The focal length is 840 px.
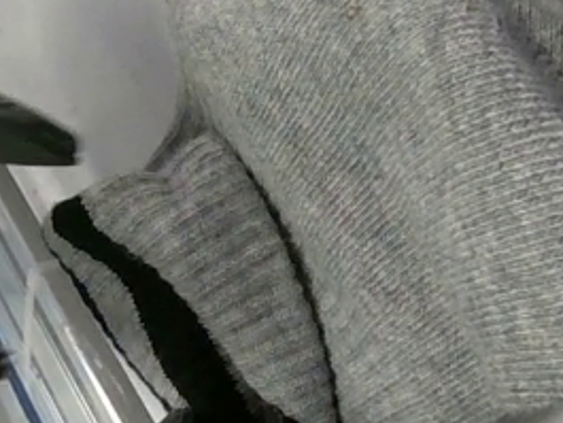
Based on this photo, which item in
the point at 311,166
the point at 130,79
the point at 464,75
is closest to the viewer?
the point at 464,75

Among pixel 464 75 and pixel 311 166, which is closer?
pixel 464 75

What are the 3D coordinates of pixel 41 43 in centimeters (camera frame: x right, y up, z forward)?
(-6.2, 4.3, 22.0)

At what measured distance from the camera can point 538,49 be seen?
0.320 ft

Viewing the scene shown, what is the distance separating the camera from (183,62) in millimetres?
137

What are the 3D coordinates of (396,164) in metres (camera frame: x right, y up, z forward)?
(0.015, 0.006, 0.113)

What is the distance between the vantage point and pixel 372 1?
0.11 m

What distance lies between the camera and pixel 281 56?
0.12 meters

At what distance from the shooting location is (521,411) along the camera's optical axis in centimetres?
10.4

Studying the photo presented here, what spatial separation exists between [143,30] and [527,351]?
108mm

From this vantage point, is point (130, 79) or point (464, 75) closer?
point (464, 75)

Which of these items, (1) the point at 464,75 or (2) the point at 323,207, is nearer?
(1) the point at 464,75

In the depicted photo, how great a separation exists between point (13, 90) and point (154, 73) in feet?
0.29

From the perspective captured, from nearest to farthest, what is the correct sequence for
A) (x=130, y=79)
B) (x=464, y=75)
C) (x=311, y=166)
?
(x=464, y=75), (x=311, y=166), (x=130, y=79)

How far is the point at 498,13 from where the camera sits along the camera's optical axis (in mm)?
100

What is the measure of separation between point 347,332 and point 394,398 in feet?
0.04

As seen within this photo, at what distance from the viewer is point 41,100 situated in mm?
229

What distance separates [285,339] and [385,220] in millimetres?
28

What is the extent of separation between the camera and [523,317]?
0.10m

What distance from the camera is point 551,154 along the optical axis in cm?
9.4

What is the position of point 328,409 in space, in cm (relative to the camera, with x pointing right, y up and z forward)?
(0.7, -3.1, 13.0)

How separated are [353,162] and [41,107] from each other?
13.7cm

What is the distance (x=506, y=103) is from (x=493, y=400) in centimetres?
3.8
